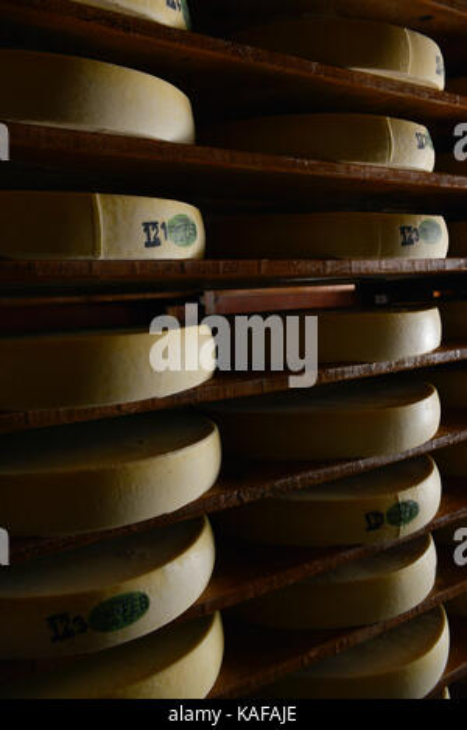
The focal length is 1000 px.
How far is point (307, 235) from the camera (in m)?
2.384
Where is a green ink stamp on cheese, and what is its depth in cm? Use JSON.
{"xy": [119, 612], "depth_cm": 211.5}
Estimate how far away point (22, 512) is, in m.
2.047
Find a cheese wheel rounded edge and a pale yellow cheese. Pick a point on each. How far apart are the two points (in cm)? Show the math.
Cheese wheel rounded edge: pixel (344, 509), depth ≈ 248.6 cm
Pale yellow cheese: pixel (329, 237), depth ≈ 238.8 cm
Gap across the image ≈ 66.6 cm
Depth gap = 248.6 - 238.8 = 9.8 cm
Total distance = sqrt(gap across the image^2 + depth gap^2) = sqrt(66.6^2 + 9.8^2) = 67.3 cm
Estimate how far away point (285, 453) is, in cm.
248.7
